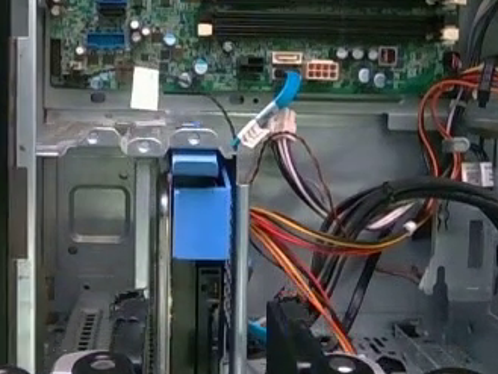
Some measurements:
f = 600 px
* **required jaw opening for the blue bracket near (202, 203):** 2 centimetres
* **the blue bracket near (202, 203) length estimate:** 4 centimetres
